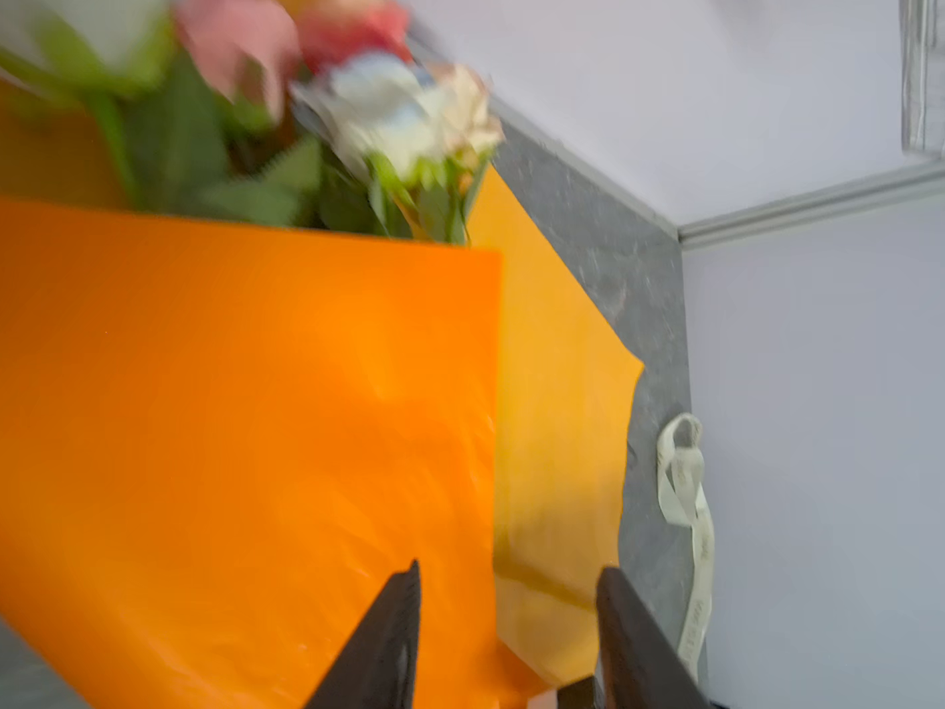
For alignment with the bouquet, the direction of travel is left.
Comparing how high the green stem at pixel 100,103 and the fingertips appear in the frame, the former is higher.
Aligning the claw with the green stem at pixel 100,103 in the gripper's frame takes 13.6 cm left and 8.6 cm up.
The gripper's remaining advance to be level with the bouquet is 15.4 cm.
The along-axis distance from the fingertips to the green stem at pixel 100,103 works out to 11.5 cm.
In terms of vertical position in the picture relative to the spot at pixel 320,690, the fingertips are further up.
